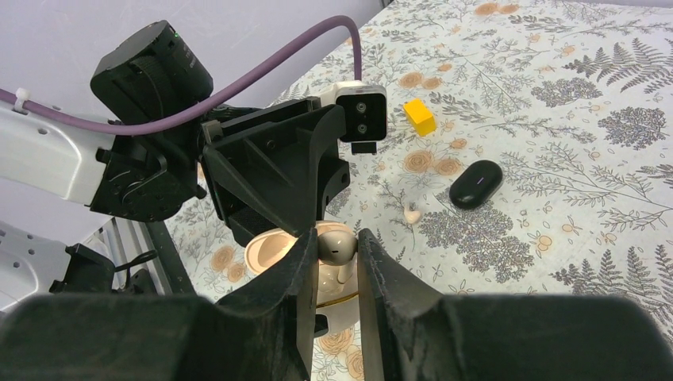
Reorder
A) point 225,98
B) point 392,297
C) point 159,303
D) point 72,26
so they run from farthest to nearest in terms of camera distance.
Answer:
point 72,26, point 225,98, point 392,297, point 159,303

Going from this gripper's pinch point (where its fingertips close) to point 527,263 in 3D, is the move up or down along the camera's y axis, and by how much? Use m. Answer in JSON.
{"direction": "down", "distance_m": 0.048}

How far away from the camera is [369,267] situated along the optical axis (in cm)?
9.8

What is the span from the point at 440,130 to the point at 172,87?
34.5 cm

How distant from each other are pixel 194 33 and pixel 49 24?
0.203 metres

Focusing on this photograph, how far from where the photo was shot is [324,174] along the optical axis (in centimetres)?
25.1

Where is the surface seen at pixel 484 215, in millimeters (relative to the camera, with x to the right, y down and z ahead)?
(156, 23, 370)

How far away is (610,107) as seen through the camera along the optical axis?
0.388m

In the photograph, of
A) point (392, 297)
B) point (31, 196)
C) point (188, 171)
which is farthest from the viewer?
point (31, 196)

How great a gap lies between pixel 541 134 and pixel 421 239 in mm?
191

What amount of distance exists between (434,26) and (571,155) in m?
0.382

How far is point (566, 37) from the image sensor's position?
482 millimetres

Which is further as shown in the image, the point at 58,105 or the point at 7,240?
the point at 58,105

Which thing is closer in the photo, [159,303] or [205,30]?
[159,303]

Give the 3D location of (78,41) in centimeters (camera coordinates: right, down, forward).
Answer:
(-40.2, -23.5, 52.2)

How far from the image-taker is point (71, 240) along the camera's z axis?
65.2cm

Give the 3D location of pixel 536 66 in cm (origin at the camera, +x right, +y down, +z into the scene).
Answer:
(27.3, -17.7, 47.1)

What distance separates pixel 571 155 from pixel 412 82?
0.885 feet

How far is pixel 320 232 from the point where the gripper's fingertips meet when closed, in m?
0.013

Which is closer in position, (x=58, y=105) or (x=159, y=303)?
(x=159, y=303)

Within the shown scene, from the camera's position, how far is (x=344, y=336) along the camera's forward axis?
351 mm

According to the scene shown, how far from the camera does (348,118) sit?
278mm

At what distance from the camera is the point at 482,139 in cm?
43.3

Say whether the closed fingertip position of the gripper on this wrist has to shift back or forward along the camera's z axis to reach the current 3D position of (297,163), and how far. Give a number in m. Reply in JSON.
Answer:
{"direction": "forward", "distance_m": 0.055}

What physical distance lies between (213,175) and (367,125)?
133mm

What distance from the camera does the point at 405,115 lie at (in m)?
0.499

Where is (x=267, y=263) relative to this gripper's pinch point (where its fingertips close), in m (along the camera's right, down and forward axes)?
(-0.034, 0.015, 0.016)
